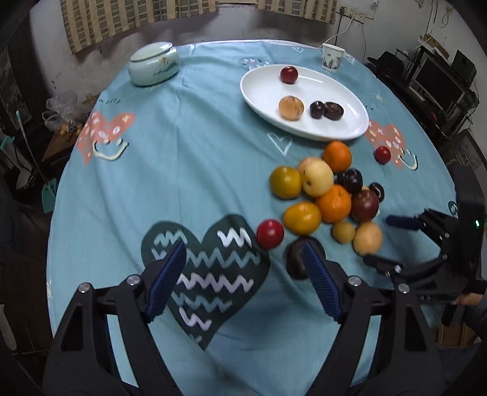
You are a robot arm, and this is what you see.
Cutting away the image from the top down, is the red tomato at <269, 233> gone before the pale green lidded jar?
no
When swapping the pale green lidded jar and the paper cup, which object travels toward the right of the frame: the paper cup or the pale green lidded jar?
the pale green lidded jar
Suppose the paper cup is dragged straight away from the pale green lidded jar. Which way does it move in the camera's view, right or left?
right
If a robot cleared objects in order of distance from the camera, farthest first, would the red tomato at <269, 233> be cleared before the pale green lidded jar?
no
